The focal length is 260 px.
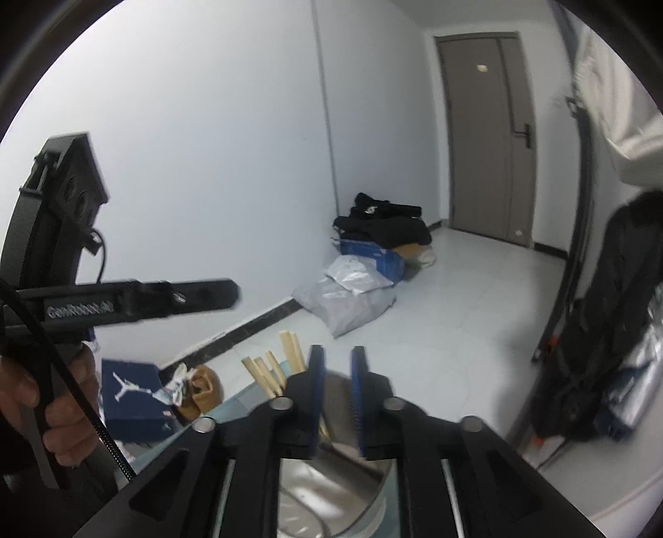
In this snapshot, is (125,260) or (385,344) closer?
(125,260)

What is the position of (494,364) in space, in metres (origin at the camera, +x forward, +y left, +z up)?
(0.849, -0.621, -0.310)

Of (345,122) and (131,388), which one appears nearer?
(131,388)

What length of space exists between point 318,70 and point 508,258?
1820 mm

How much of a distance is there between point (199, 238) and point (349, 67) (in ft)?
4.16

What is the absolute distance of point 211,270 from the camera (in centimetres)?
96.1

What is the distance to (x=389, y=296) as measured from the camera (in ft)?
4.15

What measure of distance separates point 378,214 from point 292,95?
2.469 ft

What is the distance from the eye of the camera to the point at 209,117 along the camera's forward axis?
0.73 metres

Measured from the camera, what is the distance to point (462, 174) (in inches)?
80.47

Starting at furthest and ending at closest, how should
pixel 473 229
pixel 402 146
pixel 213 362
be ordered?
pixel 473 229
pixel 402 146
pixel 213 362

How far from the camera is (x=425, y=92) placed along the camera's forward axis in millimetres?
1648

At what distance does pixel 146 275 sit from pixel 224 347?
0.49m

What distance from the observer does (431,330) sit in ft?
3.59

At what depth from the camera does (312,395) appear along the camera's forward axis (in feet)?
0.27

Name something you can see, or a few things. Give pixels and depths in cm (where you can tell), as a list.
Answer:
- shoe box (132, 397): 58.9 cm
- chopsticks (273, 374)
- holder (331, 488)

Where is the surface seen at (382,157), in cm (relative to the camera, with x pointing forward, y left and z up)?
(151.1, -28.5, 85.5)

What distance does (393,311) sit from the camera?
4.130 ft
